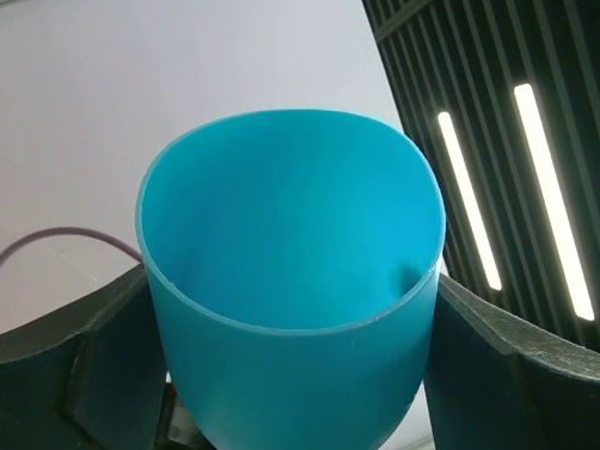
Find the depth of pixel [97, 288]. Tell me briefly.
78.9 centimeters, roughly.
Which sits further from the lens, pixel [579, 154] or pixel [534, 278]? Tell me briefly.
Pixel [534, 278] is the more distant one.
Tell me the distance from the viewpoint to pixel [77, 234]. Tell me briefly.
Maybe 77.4 centimeters.
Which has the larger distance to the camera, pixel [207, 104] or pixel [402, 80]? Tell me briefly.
I'd go with pixel [402, 80].
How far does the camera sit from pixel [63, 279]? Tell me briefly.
Its depth is about 77.6 centimeters.
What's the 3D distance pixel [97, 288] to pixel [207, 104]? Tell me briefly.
That's roughly 36.5 centimeters.
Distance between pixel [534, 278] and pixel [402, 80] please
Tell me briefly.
approx 157.1 centimeters
